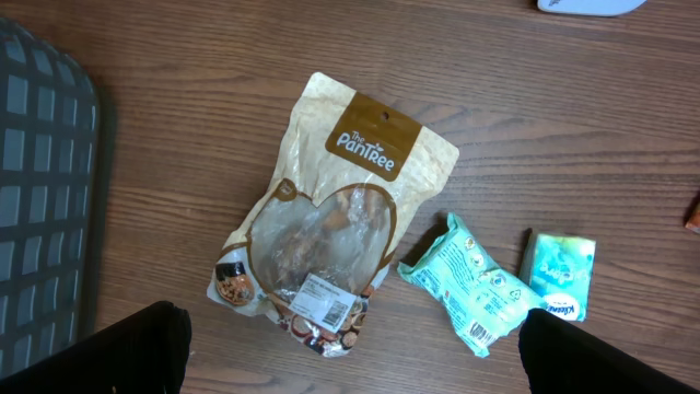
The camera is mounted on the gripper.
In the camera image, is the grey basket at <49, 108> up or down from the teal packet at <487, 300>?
up
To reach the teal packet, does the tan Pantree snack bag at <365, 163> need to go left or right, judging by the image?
right
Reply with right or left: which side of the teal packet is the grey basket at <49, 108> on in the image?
left
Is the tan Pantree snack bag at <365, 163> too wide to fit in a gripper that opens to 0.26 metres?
no
